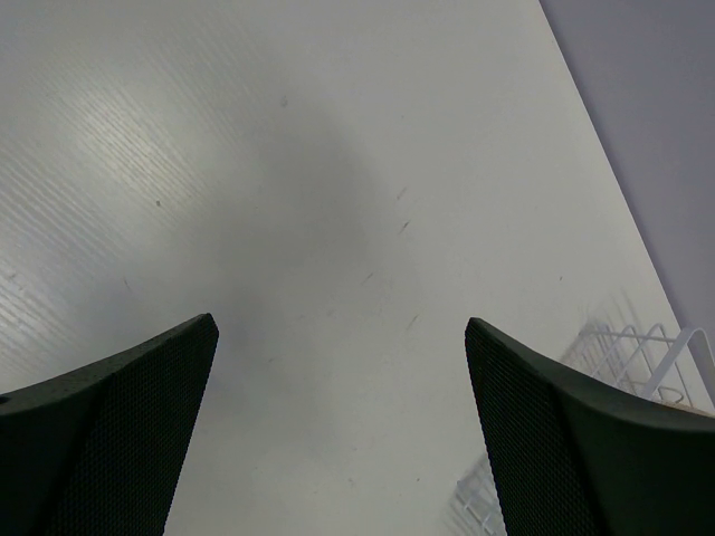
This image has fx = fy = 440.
Checking: how far is the rack @ [631, 347] from my camera right now (centimetres)?

57.3 cm

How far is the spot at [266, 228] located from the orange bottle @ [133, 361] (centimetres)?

can't see any orange bottle

